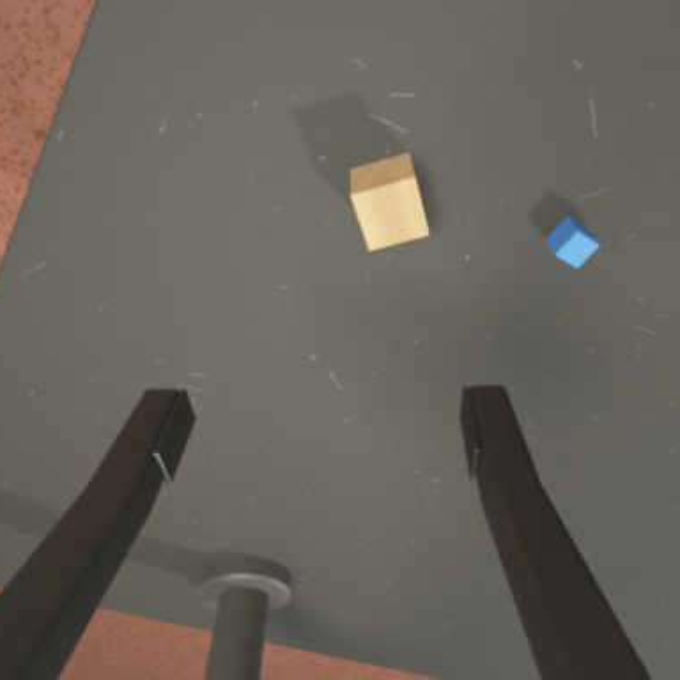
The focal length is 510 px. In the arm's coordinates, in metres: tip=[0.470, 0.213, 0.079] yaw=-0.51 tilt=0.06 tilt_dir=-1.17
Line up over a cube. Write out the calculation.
Cube: at (388, 202)
Where the gripper would land: (337, 160)
Offset right in the image ≈ 0.023 m
Offset up in the image ≈ -0.009 m
Image right, in the arm's axes = (cos(yaw), sin(yaw)) = (cos(-0.51), sin(-0.51)) = (0.873, -0.488)
Image up, in the arm's axes = (-sin(yaw), cos(yaw)) = (0.488, 0.873)
Move = offset right * image right + offset up * image up = 0.023 * (0.873, -0.488) + (-0.009) * (0.488, 0.873) = (0.016, -0.019) m
New position = tip + move = (0.470, 0.213) + (0.016, -0.019) = (0.486, 0.194) m
Length of the move = sqrt(0.016^2 + (-0.019)^2) = 0.025 m
Lined up already (within 0.02 m)? 0.025 >= 0.02, so no
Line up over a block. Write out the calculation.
Block: at (572, 241)
Where the gripper would land: (337, 160)
Offset right in the image ≈ 0.120 m
Offset up in the image ≈ -0.039 m
Image right, in the arm's axes = (cos(yaw), sin(yaw)) = (cos(-0.51), sin(-0.51)) = (0.873, -0.488)
Image up, in the arm's axes = (-sin(yaw), cos(yaw)) = (0.488, 0.873)
Move = offset right * image right + offset up * image up = 0.120 * (0.873, -0.488) + (-0.039) * (0.488, 0.873) = (0.086, -0.093) m
New position = tip + move = (0.470, 0.213) + (0.086, -0.093) = (0.556, 0.120) m
Length of the move = sqrt(0.086^2 + (-0.093)^2) = 0.127 m
Lined up already (within 0.02 m)? 0.127 >= 0.02, so no
